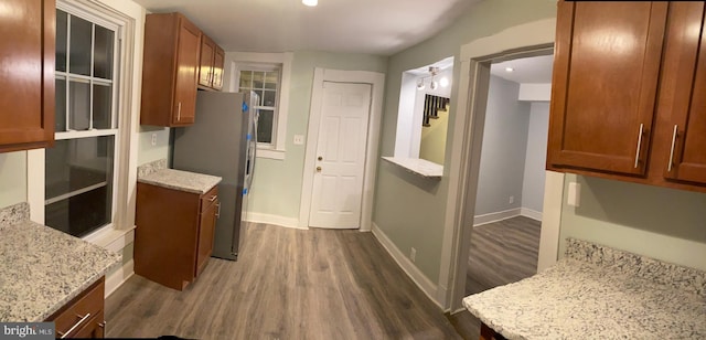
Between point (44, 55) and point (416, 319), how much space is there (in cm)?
242

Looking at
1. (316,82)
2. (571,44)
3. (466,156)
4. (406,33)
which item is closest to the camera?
(571,44)

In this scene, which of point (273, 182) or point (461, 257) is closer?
point (461, 257)

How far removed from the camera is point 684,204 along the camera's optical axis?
1.30 meters

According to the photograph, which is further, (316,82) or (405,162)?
(316,82)

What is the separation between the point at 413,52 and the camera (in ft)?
11.8

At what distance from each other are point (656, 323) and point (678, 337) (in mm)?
64

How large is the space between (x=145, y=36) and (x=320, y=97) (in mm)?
1965

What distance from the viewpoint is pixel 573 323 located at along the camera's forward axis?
1.10 meters

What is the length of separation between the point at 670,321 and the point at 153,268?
2.97 metres

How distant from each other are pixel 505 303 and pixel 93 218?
2628 millimetres

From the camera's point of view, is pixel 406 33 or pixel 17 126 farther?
pixel 406 33

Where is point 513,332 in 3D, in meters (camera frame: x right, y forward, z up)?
(0.46, 1.04, -0.47)

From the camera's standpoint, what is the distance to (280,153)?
434 centimetres

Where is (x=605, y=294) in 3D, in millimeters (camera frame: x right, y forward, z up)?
(901, 1299, -443)

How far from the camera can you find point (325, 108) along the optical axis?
4305mm

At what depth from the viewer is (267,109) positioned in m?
4.45

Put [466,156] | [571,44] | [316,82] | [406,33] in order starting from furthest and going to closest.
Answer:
[316,82] > [406,33] > [466,156] > [571,44]

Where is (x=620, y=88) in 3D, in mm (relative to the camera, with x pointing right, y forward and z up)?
(717, 975, 217)

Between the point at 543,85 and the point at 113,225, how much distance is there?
526cm

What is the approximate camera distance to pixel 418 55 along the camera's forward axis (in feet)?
11.3

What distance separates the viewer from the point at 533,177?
573 cm

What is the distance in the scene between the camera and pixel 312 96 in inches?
167
